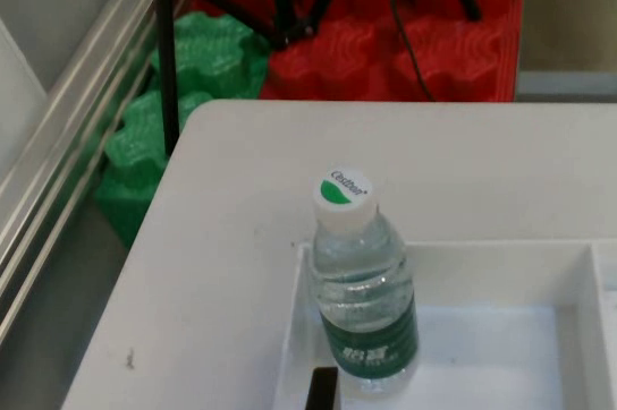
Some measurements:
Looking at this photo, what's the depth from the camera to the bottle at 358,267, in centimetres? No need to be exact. 37 cm
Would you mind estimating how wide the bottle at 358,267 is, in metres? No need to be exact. 0.06 m
